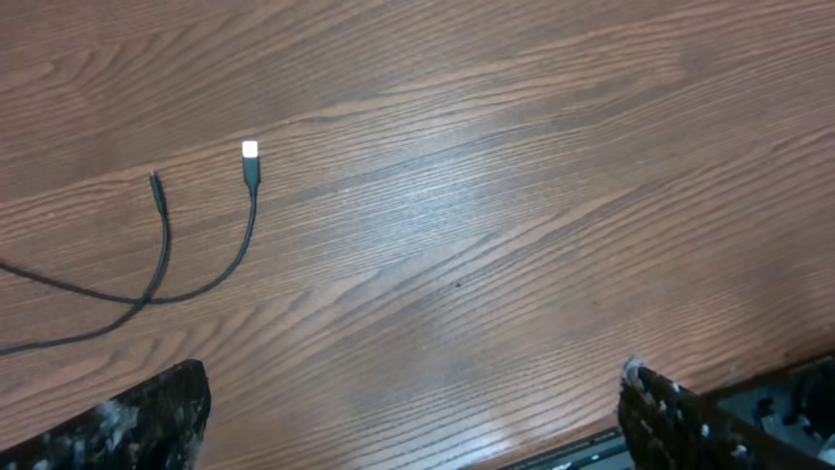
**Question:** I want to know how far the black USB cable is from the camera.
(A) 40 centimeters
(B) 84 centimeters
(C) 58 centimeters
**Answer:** A

